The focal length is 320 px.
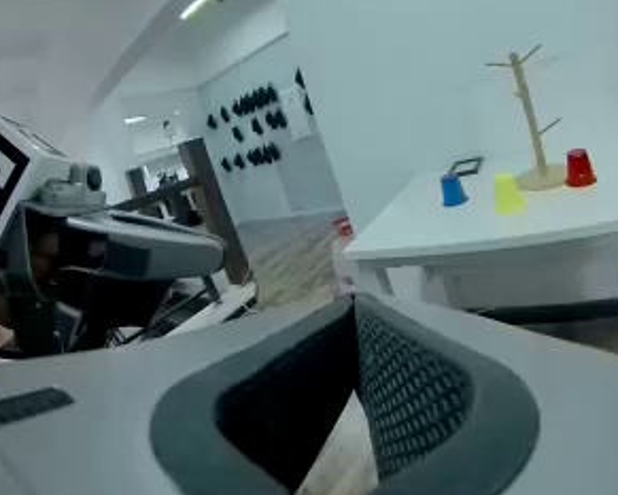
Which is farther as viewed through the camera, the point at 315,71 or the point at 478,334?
the point at 315,71

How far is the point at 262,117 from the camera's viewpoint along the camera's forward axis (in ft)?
13.496

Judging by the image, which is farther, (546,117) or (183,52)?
(183,52)

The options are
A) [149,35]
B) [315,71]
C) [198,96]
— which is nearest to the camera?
[315,71]

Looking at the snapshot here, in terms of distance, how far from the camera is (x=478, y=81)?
2.977ft

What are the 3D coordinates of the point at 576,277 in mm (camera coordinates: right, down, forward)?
(1003, 183, 1018)

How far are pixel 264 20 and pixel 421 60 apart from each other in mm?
3167

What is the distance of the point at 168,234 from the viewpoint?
22.3 cm

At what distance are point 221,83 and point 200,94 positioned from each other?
603mm

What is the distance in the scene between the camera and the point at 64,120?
3487mm

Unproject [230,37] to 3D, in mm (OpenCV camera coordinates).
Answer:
(-1151, -2704, 3633)

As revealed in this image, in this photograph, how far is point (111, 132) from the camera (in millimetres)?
3940

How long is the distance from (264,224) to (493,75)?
4.117 metres

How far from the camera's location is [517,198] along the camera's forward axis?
0.624 metres

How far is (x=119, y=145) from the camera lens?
4048 mm

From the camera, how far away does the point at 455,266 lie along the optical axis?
2.227 ft

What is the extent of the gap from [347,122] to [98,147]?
3.974 meters

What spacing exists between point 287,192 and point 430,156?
340.1 cm

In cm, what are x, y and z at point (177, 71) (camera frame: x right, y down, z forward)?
(-212.5, -255.3, 430.3)

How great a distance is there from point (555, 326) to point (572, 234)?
0.914m

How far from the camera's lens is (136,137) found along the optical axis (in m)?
4.346

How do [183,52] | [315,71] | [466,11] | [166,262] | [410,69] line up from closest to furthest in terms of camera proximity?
[166,262]
[466,11]
[410,69]
[315,71]
[183,52]
